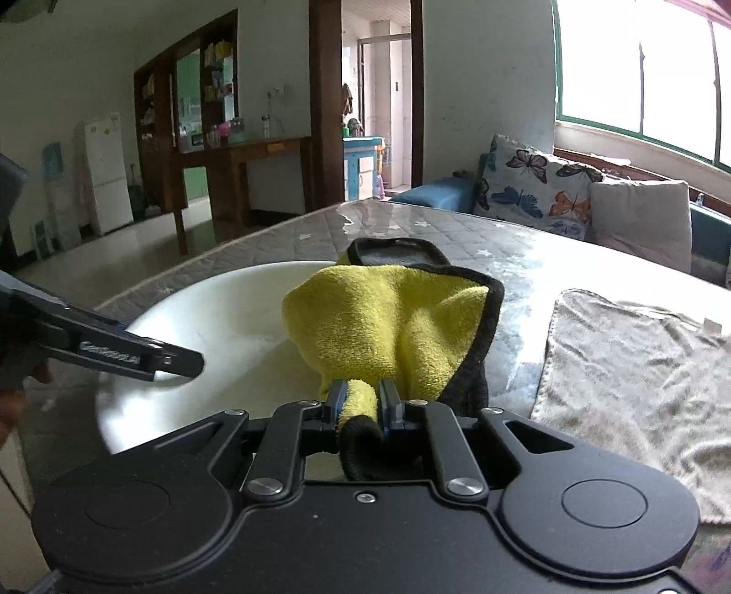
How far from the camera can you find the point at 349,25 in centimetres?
289.2

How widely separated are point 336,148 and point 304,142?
0.259m

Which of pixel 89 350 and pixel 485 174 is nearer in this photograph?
pixel 89 350

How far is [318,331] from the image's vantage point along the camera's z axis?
177 millimetres

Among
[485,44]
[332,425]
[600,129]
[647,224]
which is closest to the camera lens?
[332,425]

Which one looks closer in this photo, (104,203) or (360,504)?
(360,504)

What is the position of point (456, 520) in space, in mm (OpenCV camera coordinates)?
(15, 35, 46)

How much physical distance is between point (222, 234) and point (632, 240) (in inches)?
113.42

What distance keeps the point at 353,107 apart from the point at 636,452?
406.5 cm

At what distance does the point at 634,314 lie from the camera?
28.8 centimetres

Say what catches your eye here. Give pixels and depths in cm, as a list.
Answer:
- grey towel (640, 375): 20.8 cm
- yellow cloth (393, 320): 18.0 cm

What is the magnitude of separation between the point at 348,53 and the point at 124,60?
2885 mm

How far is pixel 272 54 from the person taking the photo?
6.696 ft

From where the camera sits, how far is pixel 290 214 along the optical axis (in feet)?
8.577

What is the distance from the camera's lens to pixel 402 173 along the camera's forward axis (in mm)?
3988

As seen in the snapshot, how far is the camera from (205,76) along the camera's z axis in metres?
2.537

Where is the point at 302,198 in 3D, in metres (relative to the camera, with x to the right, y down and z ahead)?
(-0.484, -0.797, 2.489)

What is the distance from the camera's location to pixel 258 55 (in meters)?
2.100
